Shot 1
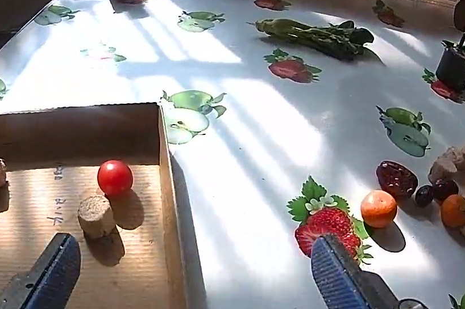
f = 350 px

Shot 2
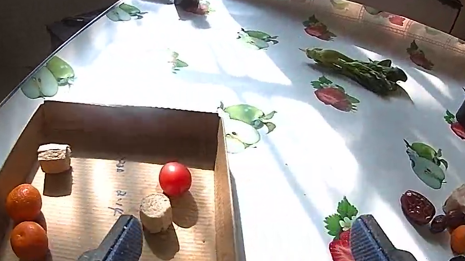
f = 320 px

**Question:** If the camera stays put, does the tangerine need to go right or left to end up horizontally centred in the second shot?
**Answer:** Right

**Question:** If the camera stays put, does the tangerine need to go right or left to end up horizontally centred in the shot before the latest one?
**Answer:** Left

